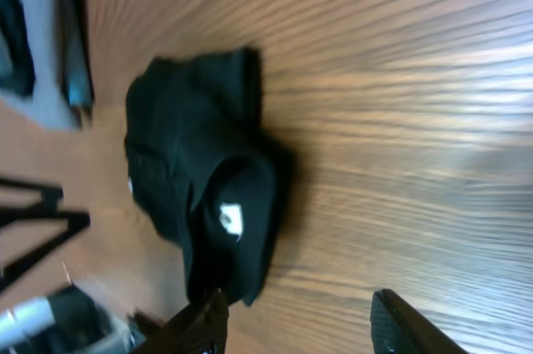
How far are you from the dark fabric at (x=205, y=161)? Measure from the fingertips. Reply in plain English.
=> From the end effector fingertips to the dark fabric at (x=205, y=161) it is 18.2 cm.
